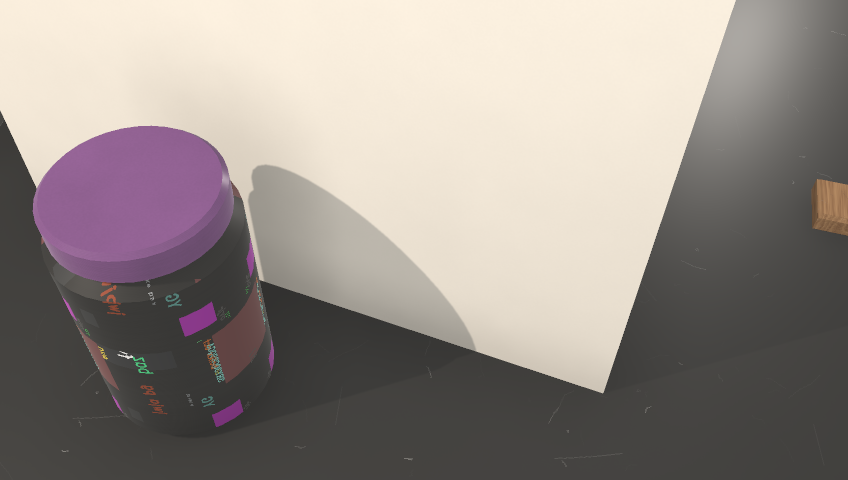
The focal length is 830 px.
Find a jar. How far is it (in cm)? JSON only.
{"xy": [158, 275], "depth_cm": 27.9}
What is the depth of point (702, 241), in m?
0.434
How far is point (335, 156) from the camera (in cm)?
32.6
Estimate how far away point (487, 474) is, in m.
0.346
